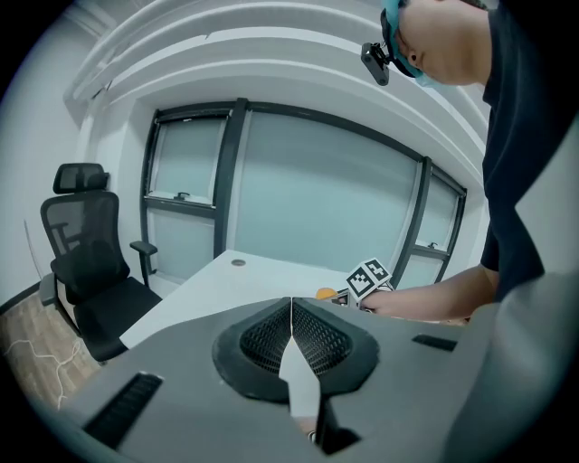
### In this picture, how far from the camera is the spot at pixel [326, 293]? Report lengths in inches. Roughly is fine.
16 in

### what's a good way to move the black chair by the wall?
hold the backrest and push it gently

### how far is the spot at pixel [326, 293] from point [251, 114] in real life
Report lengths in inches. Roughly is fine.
51 in

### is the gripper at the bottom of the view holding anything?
no, it looks empty

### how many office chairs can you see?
just one

